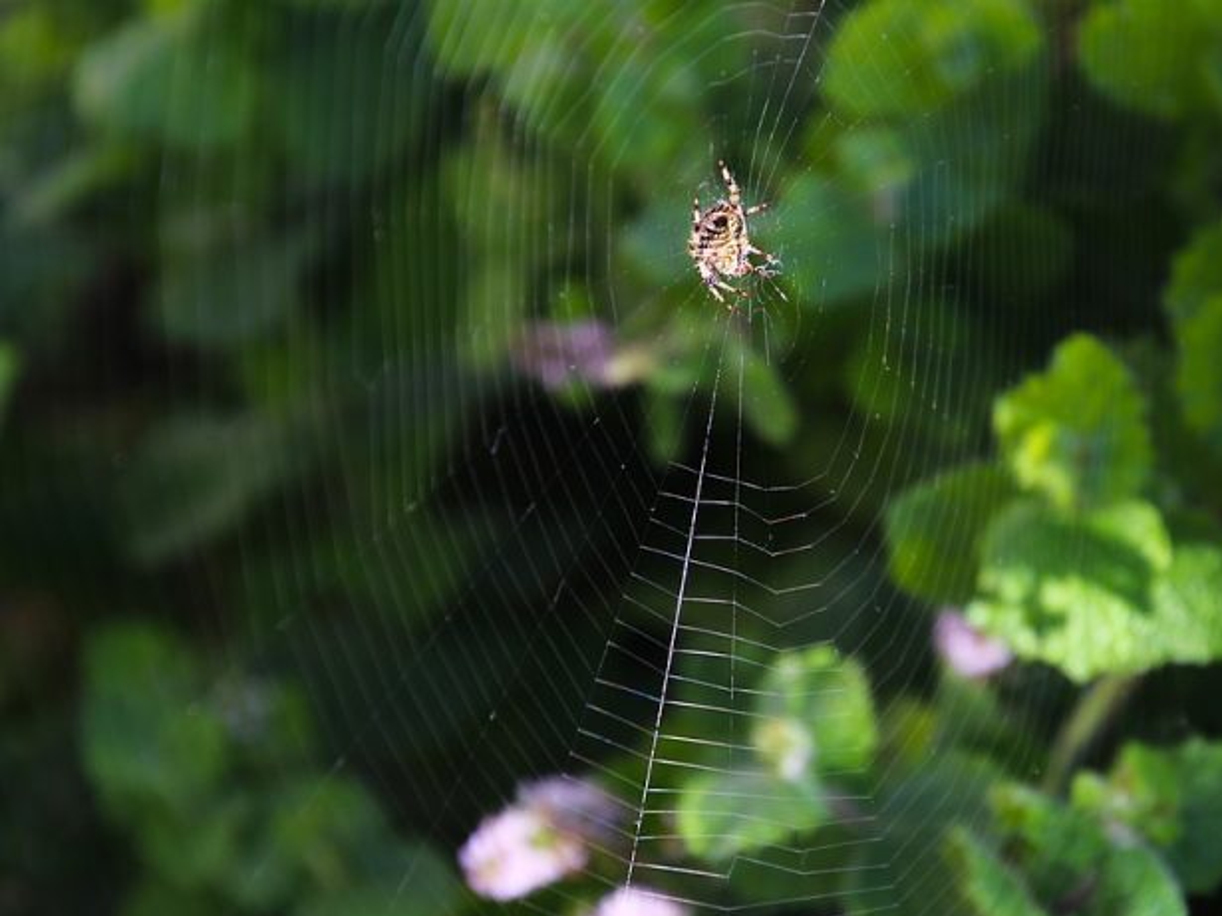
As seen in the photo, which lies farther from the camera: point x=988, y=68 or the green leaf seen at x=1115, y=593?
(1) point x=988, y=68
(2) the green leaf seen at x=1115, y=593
(1)
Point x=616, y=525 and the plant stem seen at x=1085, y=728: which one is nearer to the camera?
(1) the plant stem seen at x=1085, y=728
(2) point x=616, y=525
(1)
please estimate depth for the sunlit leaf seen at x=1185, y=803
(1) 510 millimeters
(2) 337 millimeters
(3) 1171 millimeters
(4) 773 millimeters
(2)
